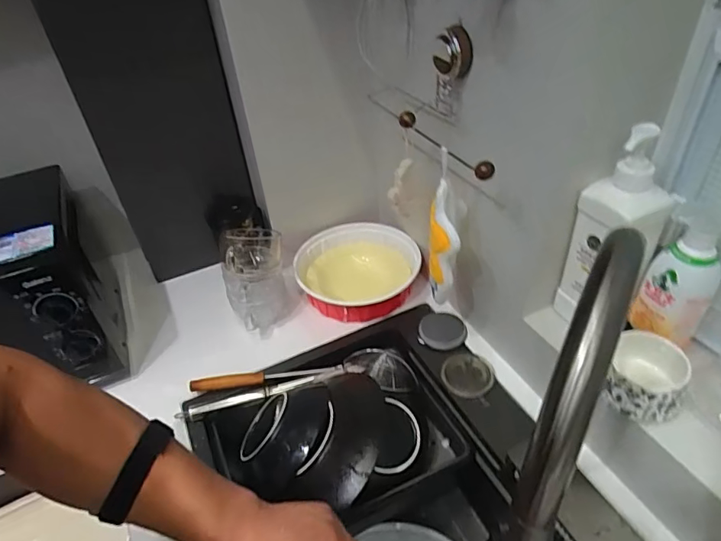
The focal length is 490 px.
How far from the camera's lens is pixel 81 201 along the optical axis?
39.20 inches

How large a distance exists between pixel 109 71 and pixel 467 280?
2.365 feet

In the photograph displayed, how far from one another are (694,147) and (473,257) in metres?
0.32

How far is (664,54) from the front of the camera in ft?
1.77

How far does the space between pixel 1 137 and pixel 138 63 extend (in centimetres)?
28.3

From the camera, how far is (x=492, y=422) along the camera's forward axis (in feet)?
2.48

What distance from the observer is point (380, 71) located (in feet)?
2.67

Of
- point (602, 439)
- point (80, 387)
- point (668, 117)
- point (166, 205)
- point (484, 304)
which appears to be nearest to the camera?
point (80, 387)

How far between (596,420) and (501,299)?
0.21 meters

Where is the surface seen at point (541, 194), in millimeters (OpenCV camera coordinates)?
(235, -99, 631)

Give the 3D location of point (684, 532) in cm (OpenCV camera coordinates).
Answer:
(37.7, 30.5, 56.5)

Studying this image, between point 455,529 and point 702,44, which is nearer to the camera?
point 702,44

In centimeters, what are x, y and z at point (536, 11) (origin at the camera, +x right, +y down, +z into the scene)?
(19.3, -28.4, 53.3)

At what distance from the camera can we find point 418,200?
0.75m

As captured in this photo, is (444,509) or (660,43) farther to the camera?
(444,509)

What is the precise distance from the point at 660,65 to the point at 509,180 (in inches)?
8.06

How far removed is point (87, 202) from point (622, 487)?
1060mm

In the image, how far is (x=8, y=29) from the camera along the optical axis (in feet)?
2.41

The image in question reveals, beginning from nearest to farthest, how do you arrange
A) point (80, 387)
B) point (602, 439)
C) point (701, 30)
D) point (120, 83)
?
1. point (80, 387)
2. point (701, 30)
3. point (602, 439)
4. point (120, 83)

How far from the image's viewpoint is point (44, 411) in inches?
14.55

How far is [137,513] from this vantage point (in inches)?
15.99

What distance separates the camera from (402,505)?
2.400 feet

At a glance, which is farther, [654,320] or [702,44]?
[654,320]
